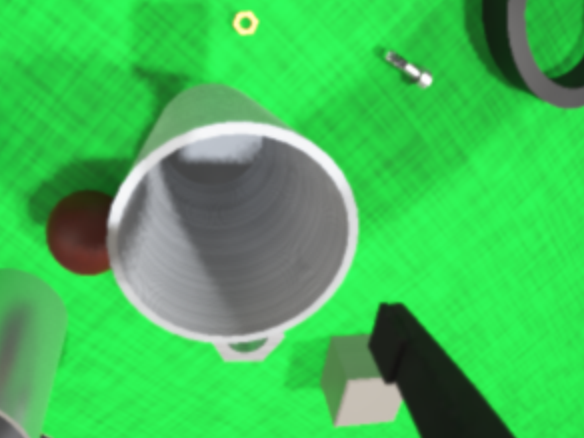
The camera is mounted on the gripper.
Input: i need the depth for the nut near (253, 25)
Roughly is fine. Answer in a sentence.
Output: The camera is separated from the nut near (253, 25) by 22 centimetres.
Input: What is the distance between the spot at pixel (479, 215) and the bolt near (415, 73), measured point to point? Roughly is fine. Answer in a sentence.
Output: The bolt near (415, 73) lies at a distance from the spot at pixel (479, 215) of about 11 centimetres.
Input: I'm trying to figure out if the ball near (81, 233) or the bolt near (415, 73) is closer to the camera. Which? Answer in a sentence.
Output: Depth-wise, of the ball near (81, 233) and the bolt near (415, 73), the nearer is the ball.
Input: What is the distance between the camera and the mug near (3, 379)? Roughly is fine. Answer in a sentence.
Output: From the lens, the mug near (3, 379) is about 19 centimetres away.
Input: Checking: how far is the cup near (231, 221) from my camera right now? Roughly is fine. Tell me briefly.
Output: The cup near (231, 221) sits 23 centimetres from the camera.
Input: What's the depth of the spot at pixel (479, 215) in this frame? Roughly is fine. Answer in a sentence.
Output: From the viewpoint of this photo, the spot at pixel (479, 215) is 30 centimetres away.
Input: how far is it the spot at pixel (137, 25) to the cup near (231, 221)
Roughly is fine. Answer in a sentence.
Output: The segment joining the spot at pixel (137, 25) and the cup near (231, 221) has a length of 10 centimetres.
